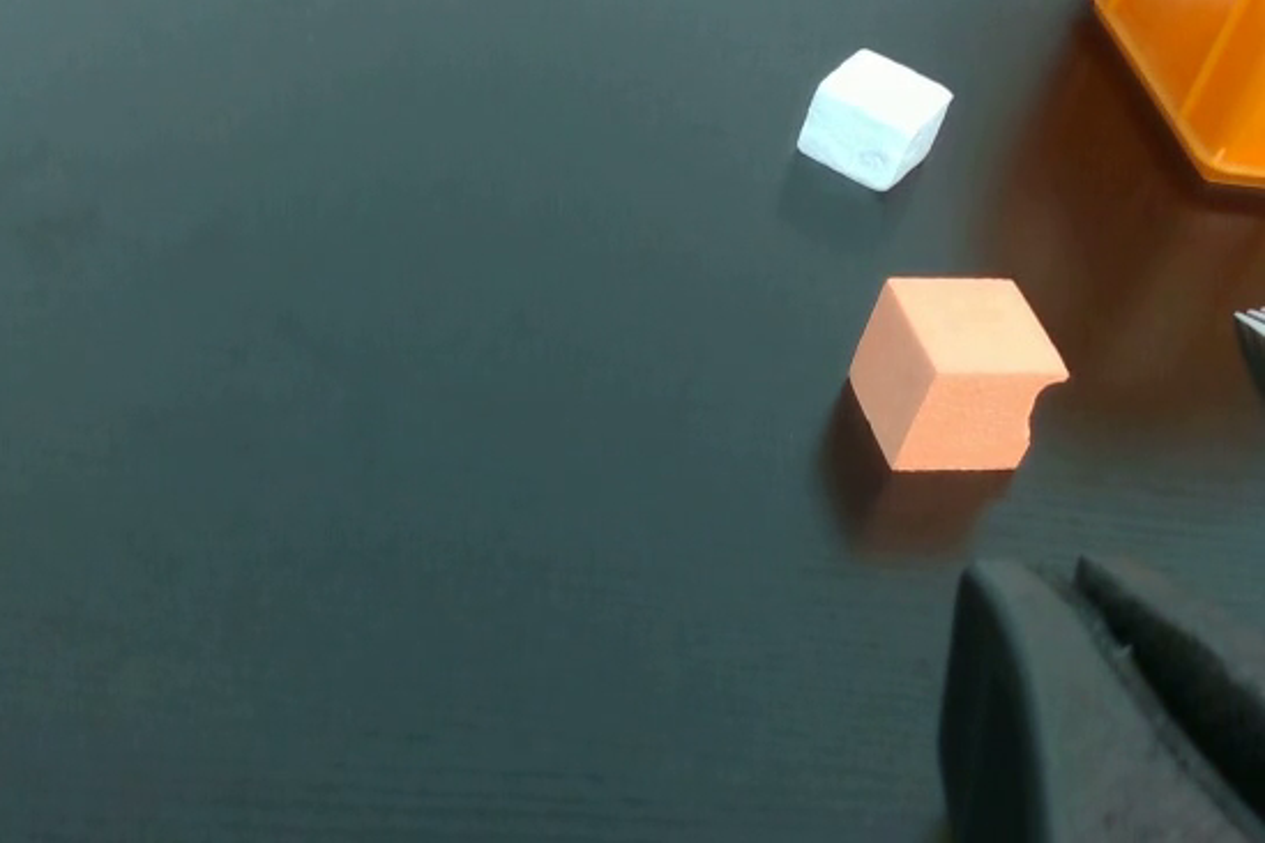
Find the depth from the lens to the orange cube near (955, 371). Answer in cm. Around 35.4 centimeters.
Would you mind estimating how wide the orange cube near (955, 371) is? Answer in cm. I'd say 6.0 centimeters.
